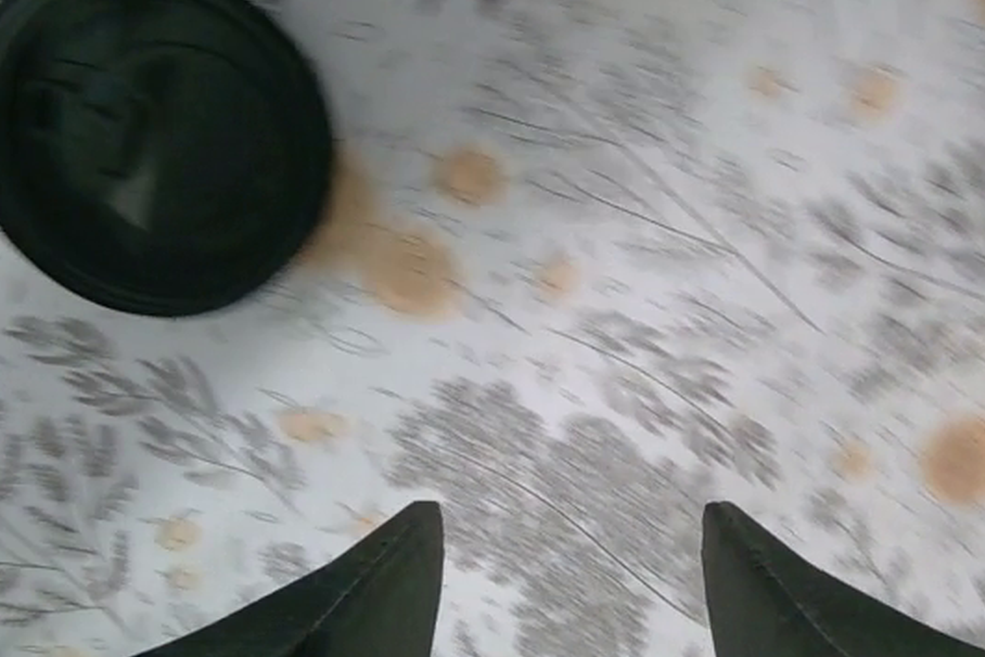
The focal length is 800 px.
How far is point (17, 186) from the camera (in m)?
0.21
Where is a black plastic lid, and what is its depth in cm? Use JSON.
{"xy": [143, 112], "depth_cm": 22.1}
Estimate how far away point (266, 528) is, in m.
0.30
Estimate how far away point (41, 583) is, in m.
0.29
